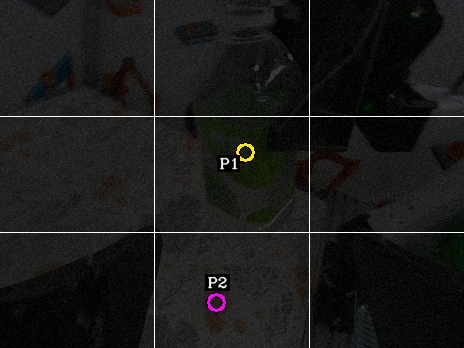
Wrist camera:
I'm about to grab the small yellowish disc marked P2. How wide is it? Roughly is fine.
approximately 3 cm
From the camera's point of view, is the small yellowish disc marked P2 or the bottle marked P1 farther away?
the small yellowish disc
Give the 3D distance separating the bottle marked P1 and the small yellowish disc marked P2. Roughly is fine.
approximately 37 cm
